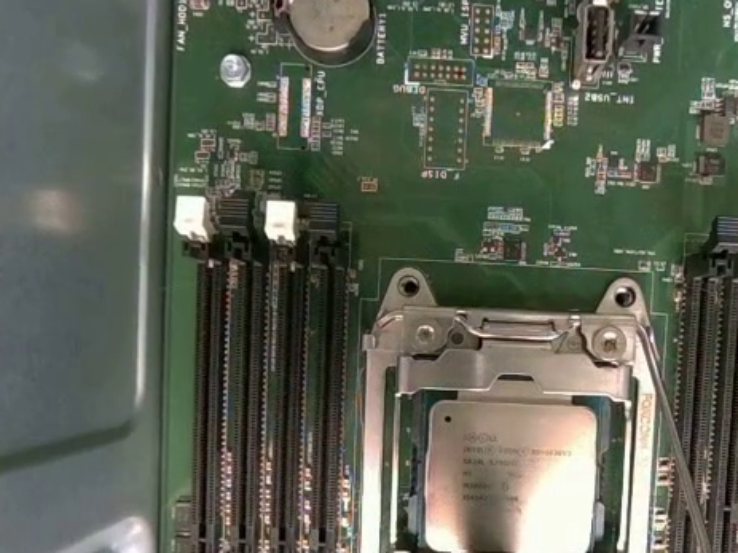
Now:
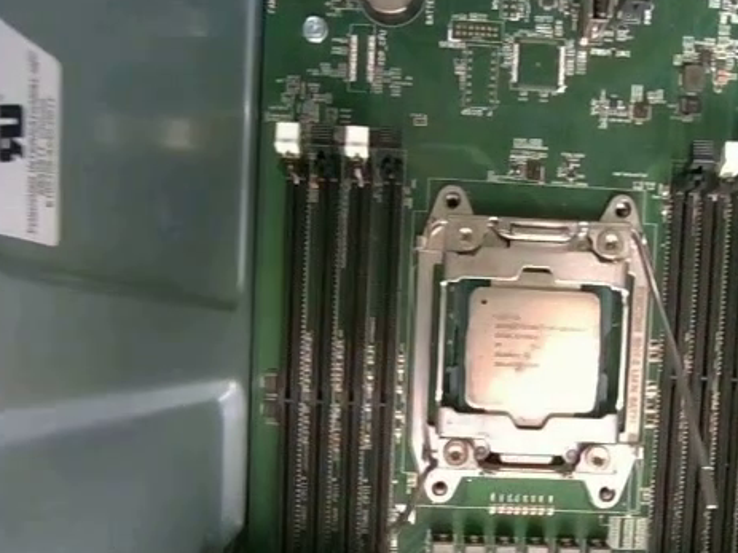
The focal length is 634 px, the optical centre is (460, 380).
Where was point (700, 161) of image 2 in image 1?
[726, 244]
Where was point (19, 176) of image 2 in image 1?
out of view
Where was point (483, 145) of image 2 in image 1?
[449, 216]
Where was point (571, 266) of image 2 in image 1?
[559, 373]
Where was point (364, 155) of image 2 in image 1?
[290, 237]
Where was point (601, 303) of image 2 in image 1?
[598, 418]
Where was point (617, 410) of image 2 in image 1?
[618, 550]
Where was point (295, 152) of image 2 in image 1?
[202, 233]
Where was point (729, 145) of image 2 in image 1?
out of view
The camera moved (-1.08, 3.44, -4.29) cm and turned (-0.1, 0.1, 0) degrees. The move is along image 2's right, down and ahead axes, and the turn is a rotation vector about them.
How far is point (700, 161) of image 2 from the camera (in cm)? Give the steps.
Match in image 1: (726, 244)
Lens distortion: small
Corrected for the turn = (726, 244) rotated by (0.1, -0.1, 0) degrees = (725, 243)
Parallax in y = 243 - 161 = 82 px
Pixels from centre = 243 - 380 = -137 px
Depth = (focal length * move down - pixels from centre * move ahead) / parallax = (634 * 3.44 - (-137) * (-4.29)) / 82 = (2180.96 - 587.73) / 82 = 1593.23 / 82 = 19.4 cm
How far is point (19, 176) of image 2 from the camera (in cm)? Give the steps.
Match in image 1: out of view, so can't triangulate
Depth by eye: about 9.5 cm
